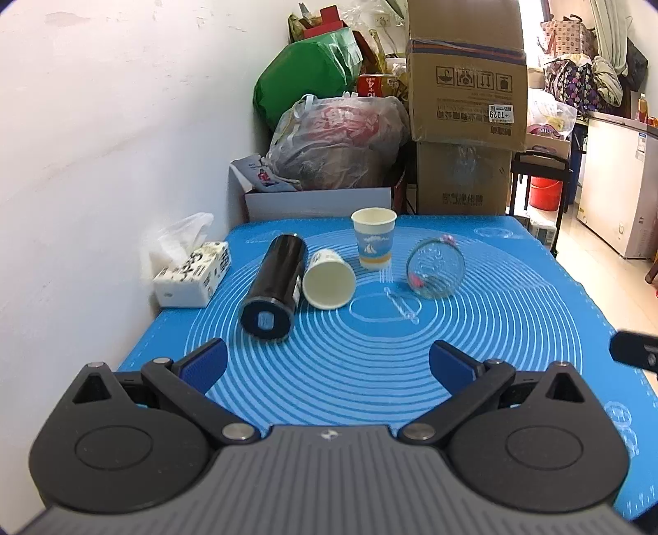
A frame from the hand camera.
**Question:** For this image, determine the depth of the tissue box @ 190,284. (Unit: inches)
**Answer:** 16.5 in

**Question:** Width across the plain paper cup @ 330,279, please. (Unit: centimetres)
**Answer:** 7.0 cm

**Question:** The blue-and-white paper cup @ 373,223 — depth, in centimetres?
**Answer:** 45.1 cm

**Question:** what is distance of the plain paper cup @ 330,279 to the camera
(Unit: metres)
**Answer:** 0.401 m

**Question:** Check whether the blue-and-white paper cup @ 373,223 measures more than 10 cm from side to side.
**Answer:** no

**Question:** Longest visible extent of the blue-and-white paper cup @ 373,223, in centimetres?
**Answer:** 10.3 cm

